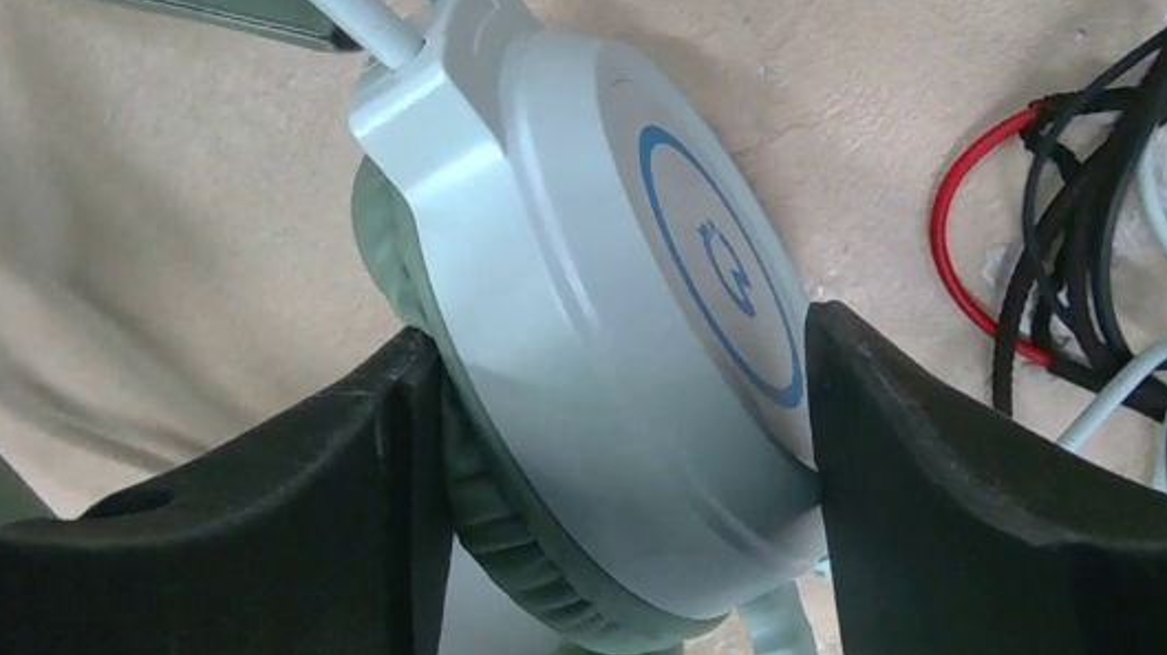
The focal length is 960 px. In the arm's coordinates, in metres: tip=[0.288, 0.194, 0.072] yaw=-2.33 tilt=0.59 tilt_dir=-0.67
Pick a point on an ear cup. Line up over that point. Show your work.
Ear cup: pixel (512, 537)
Going straight down, the gripper lands at: (640, 320)
Error right in the picture ≈ -0.014 m
Error up in the picture ≈ -0.014 m
Picture right, in the arm's axes = (cos(yaw), sin(yaw)) = (cos(-2.33), sin(-2.33)) = (-0.688, -0.725)
Picture up, in the arm's axes = (-sin(yaw), cos(yaw)) = (0.725, -0.688)
Move = error right × picture right + error up × picture up = -0.014 × (-0.688, -0.725) + (-0.014) × (0.725, -0.688) = (-0.001, 0.020) m
Goal = tip + move = (0.288, 0.194) + (-0.001, 0.020) = (0.287, 0.214) m
Distance to move = √((-0.001)² + 0.020²) = 0.02002 m
Lined up before the move (within 0.02 m)? 0.02002 ≥ 0.02, so no
